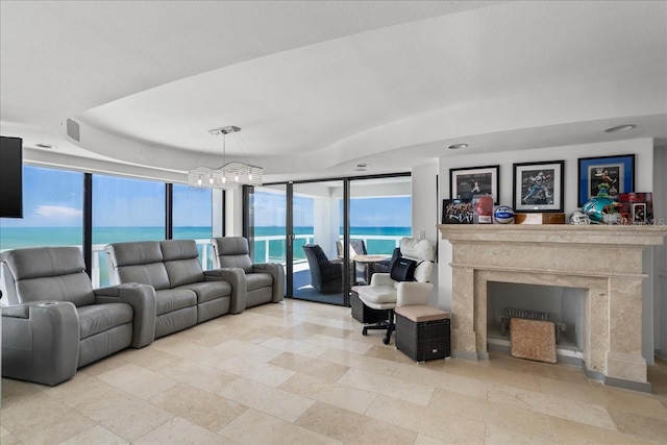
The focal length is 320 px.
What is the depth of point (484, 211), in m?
3.303
